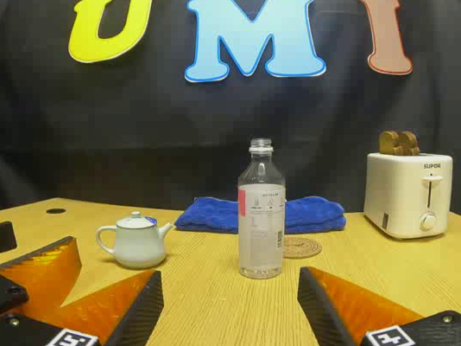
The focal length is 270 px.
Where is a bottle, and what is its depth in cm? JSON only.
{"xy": [262, 190], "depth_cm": 29.9}
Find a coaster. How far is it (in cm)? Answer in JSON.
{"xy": [300, 246], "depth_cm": 40.3}
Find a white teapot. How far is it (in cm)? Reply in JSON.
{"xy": [140, 240], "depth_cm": 32.9}
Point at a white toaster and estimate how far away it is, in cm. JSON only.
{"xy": [408, 180], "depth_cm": 36.5}
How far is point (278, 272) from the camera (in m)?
0.318
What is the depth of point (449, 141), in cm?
56.7
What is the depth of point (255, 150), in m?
0.316
